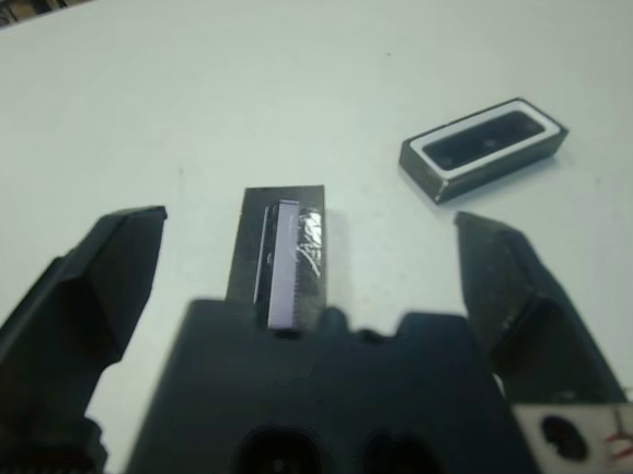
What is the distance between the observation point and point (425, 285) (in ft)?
0.629

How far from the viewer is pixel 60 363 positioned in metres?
0.064

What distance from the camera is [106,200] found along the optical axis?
0.254 meters

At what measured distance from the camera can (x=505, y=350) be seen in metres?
0.078

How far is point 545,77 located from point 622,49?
4.01 inches

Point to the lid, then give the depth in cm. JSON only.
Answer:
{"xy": [284, 257], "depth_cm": 17.6}

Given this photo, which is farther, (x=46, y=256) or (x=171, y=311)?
(x=46, y=256)

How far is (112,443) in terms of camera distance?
0.153 m

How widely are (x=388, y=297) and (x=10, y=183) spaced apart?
1.104 ft

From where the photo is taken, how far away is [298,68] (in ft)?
1.121

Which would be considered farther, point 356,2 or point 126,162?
point 356,2

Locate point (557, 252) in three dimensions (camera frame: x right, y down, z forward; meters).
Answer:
(0.145, 0.009, 0.198)

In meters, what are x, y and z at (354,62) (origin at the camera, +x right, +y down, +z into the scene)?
(0.038, -0.178, 0.338)

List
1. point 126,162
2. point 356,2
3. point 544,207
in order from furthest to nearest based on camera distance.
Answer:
point 356,2 > point 126,162 > point 544,207

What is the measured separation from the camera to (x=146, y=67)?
1.225 ft

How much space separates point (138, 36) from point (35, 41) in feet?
0.608

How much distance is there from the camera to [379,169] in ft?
0.818

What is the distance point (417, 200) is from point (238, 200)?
0.428 feet
